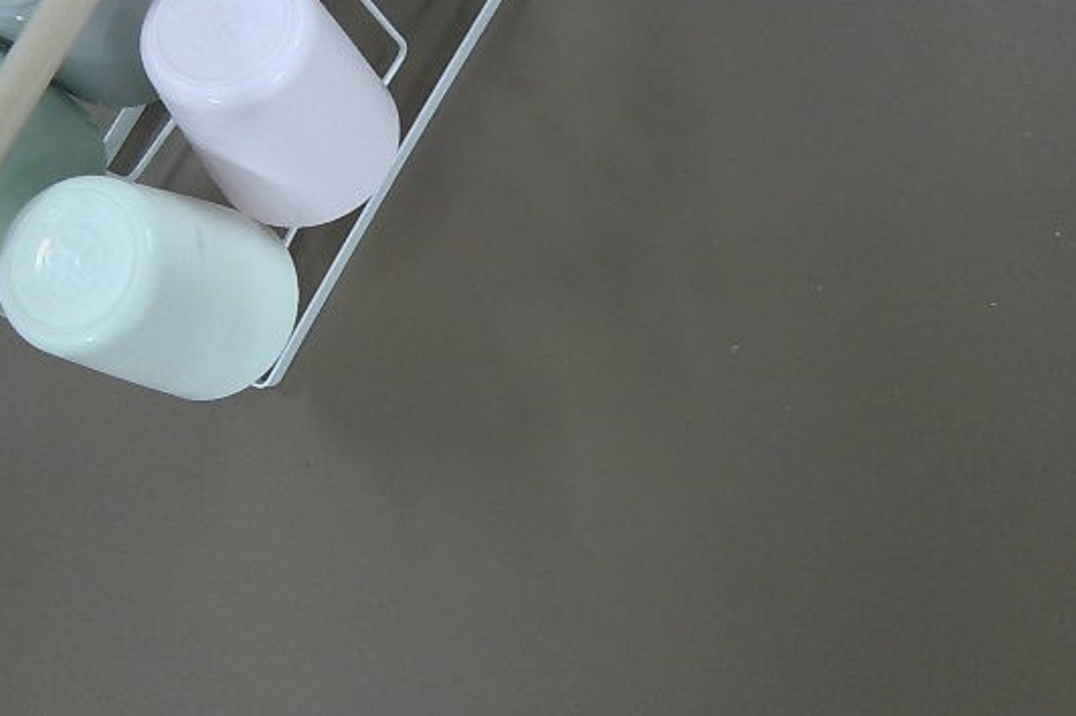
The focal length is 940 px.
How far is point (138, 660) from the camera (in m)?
0.428
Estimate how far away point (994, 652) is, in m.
0.395
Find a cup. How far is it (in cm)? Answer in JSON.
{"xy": [158, 290], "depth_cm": 28.5}
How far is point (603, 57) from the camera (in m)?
0.439
